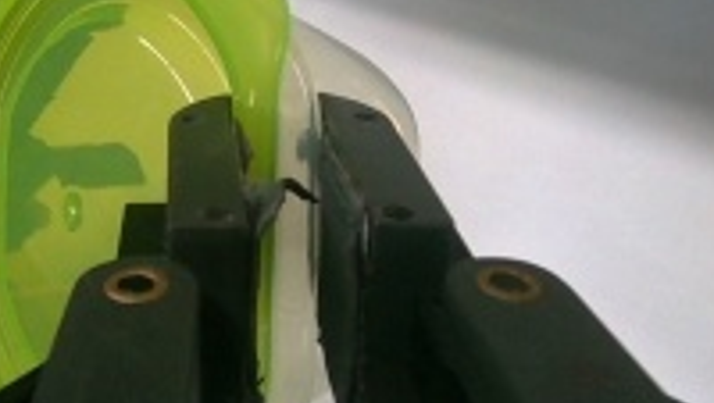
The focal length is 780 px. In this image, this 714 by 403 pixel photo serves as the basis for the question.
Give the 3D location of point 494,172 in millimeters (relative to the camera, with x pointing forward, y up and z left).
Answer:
(277, 10, -45)

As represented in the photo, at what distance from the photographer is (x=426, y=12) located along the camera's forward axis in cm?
32.2

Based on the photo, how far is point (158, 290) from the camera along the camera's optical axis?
0.237 ft

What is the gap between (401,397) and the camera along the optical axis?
0.085m

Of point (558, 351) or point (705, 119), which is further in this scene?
point (705, 119)

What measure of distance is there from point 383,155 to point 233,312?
27 mm

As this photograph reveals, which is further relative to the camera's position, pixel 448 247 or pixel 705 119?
pixel 705 119

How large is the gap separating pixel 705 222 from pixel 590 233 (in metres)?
0.030

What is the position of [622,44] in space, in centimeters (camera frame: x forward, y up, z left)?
(26.5, 5.1, -8.4)

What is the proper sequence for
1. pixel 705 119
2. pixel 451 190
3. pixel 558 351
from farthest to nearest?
pixel 451 190 > pixel 705 119 > pixel 558 351

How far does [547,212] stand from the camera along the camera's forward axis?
0.853 ft

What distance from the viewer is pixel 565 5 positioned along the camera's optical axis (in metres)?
0.283

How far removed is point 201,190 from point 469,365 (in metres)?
0.035

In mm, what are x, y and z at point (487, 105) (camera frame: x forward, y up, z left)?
(288, 35, -45)

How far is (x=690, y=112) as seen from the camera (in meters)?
0.245

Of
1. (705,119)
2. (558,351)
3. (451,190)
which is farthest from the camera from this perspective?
(451,190)

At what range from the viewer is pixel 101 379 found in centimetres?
6.1

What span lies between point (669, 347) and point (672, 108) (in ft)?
0.230

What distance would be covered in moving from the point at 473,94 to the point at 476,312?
22.9 centimetres

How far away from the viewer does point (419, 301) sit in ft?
0.270

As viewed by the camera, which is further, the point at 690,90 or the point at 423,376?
the point at 690,90

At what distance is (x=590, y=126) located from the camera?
10.31 inches
